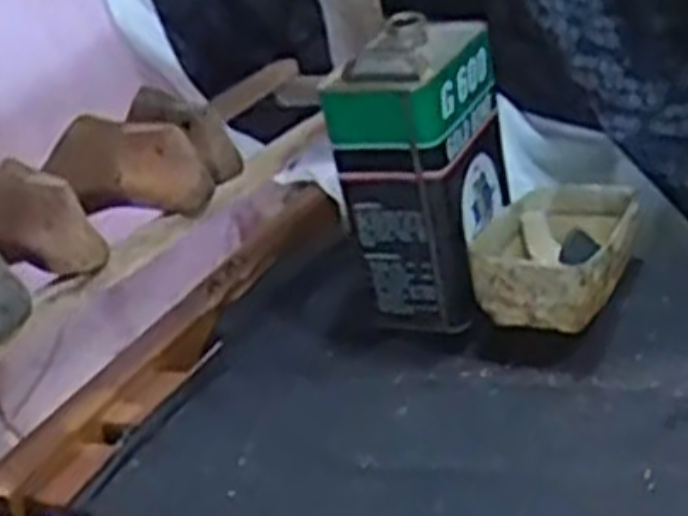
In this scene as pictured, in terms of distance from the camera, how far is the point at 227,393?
98.8 centimetres

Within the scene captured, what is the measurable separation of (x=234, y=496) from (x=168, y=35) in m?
0.76

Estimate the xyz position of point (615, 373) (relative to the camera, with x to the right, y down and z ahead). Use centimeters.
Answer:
(23.1, 9.8, 93.2)

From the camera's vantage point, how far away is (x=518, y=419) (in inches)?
34.55

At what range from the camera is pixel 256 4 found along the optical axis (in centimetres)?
134.7

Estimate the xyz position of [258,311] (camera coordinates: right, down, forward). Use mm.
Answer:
(-86, 55, 1150)

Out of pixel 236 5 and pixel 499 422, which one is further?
pixel 236 5

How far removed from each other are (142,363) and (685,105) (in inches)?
23.81

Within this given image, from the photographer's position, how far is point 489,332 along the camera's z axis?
39.47 inches

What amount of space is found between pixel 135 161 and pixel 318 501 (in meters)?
0.31

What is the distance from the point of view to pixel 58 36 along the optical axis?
1.39 metres

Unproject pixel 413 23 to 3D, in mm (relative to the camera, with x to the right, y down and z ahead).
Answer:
(65, -214, 1032)

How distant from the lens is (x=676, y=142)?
1158 millimetres

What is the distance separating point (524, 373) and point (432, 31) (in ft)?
1.06

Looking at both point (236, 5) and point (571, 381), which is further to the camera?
point (236, 5)

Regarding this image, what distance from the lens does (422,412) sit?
0.91 meters

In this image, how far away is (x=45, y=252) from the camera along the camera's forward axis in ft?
2.71

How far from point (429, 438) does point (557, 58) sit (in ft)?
1.62

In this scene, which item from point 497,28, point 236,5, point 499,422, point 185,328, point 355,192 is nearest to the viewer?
point 499,422

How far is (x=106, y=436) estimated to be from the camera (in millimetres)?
976

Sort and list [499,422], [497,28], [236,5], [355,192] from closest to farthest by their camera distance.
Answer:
1. [499,422]
2. [355,192]
3. [497,28]
4. [236,5]

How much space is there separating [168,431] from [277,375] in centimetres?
13.0
